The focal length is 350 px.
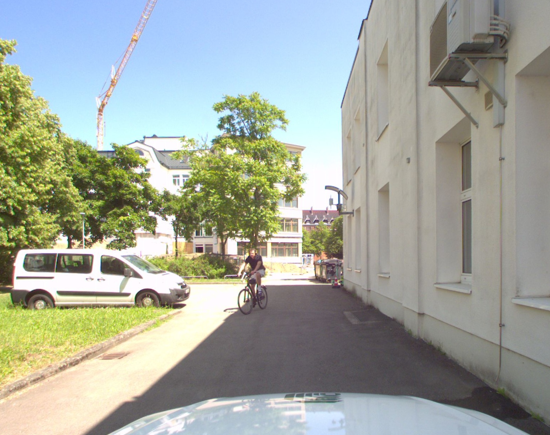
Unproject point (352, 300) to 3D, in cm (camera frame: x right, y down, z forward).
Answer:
(271, 282, 1143)

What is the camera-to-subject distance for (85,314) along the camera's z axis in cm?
867

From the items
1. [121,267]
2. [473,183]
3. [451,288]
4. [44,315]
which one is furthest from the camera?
[121,267]

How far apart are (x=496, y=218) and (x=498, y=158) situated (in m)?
0.65

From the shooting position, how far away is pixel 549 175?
11.2 feet

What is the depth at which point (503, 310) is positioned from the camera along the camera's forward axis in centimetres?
340

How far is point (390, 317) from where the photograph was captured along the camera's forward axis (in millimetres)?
7866

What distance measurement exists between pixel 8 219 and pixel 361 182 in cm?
1566

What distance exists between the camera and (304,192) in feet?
98.7

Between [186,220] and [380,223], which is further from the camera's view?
[186,220]

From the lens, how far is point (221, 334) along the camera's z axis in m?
7.10

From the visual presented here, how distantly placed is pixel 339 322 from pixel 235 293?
8.09m

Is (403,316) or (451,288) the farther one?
(403,316)

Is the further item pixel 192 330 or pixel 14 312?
pixel 14 312

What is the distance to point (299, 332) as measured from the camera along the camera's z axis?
693cm

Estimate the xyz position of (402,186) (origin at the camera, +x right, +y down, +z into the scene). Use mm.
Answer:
(2568, -596, 6775)

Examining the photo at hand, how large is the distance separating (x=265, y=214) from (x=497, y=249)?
74.2ft

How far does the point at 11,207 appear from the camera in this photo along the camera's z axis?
16.7 meters

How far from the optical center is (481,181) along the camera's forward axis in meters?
4.00

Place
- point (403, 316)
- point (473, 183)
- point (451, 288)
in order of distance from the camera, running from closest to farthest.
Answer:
1. point (473, 183)
2. point (451, 288)
3. point (403, 316)

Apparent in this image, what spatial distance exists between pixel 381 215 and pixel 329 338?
4374 mm

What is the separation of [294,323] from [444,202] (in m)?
4.22

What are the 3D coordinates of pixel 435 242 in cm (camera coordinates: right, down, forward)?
(262, 40, 536)
